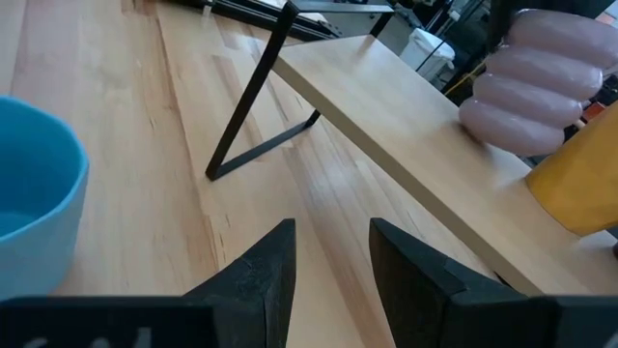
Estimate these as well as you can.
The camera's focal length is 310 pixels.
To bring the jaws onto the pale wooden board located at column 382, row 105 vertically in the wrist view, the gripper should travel 2.0 cm up.
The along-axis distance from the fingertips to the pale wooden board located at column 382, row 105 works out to 15.9 cm.
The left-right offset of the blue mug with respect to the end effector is 16.1 cm to the left.
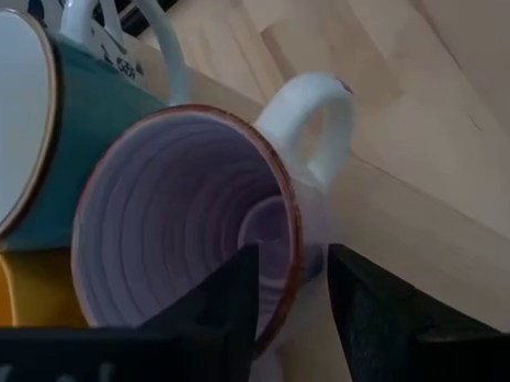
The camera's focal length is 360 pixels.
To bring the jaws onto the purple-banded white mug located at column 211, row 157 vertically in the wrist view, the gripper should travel 2.5 cm up.
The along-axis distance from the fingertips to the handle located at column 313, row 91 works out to 1.9 cm.
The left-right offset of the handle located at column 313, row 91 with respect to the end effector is 0.4 cm to the right.
